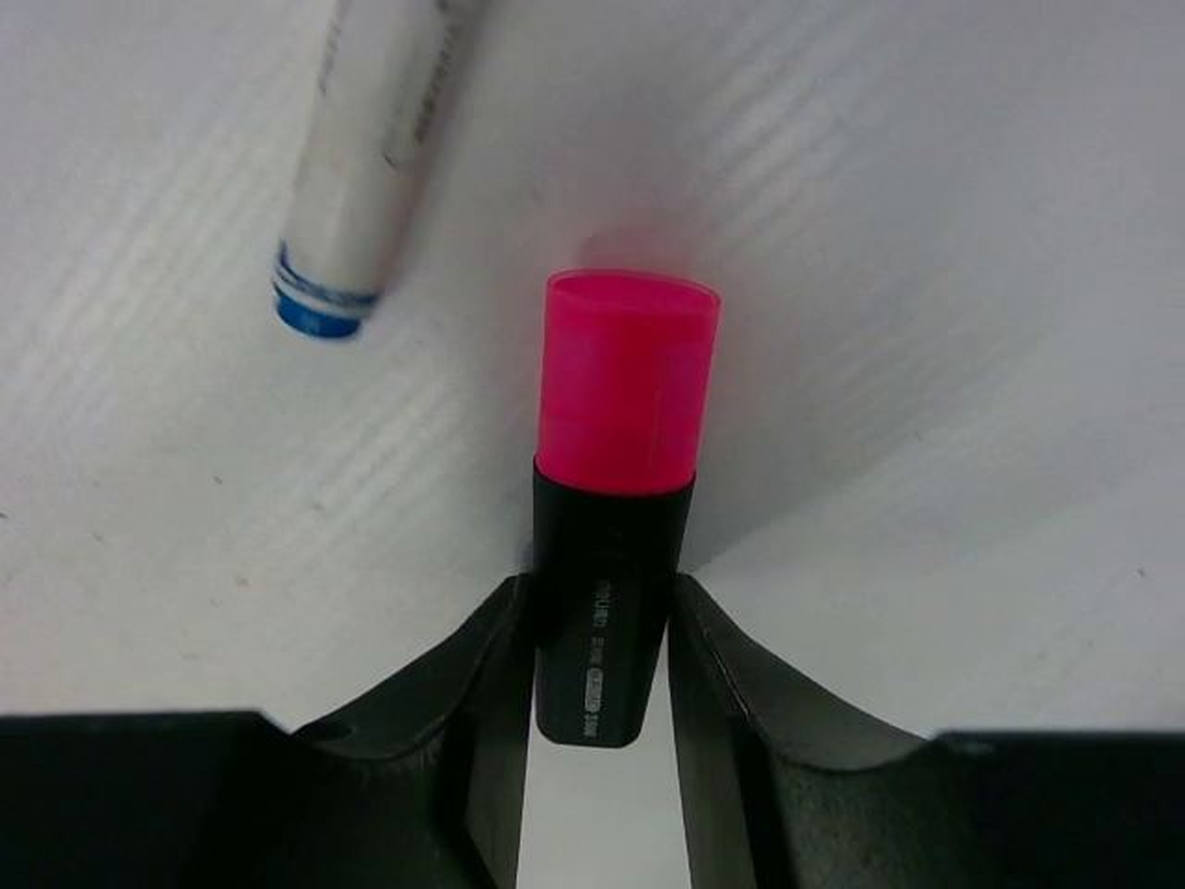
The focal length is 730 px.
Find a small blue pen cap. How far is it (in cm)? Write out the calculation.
Position in the image: (326, 313)
Edges: (272, 276), (360, 323)
Apparent span = sqrt((360 - 272)**2 + (323 - 276)**2) = 100 px
Actual span ~ 1.4 cm
Distance = focal length * actual span / apparent span = 730 * 1.4 / 100 = 10.2 cm
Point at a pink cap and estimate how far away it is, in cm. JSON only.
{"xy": [632, 334], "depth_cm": 10.4}
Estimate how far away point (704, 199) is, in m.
0.111
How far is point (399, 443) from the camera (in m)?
0.133
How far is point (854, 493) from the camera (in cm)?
14.3
